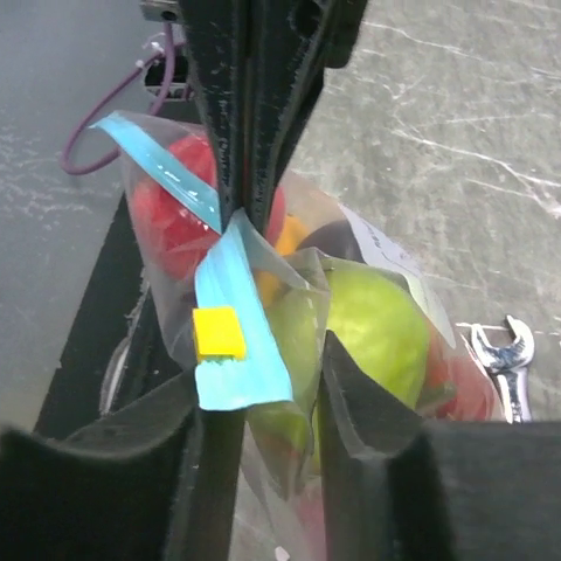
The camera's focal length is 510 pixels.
If I tell someone to run a cable straight from the camera to one object, which needs more cable, the wrench at (506, 361) or the blue zip strip at (189, 189)?
Options: the blue zip strip | the wrench
Answer: the wrench
If the wrench at (506, 361) and the red apple at (179, 248) were lined up directly in front of the lens without changing how far each is from it, which would be at least partly hidden, the red apple at (179, 248) or the wrench at (506, 361)?
Options: the red apple | the wrench
Answer: the wrench
If the wrench at (506, 361) rolls and bumps the blue zip strip at (189, 189), does the blue zip strip at (189, 189) get pushed right or left as the camera sees it?
Options: right | left
Answer: left
After mirroring the image top-to-bottom, on which side of the gripper, left or right, would the wrench at (506, 361) sit?
Options: right | left
Answer: right
When packing items in order from the camera's right side to its left side, would the gripper be packed after the red apple at (179, 248)?
Options: no | yes
Answer: no
In an image editor, if I drag the red apple at (179, 248) horizontally until it overlaps the gripper, which direction, right or left, do I drag?
Options: left | right
Answer: right
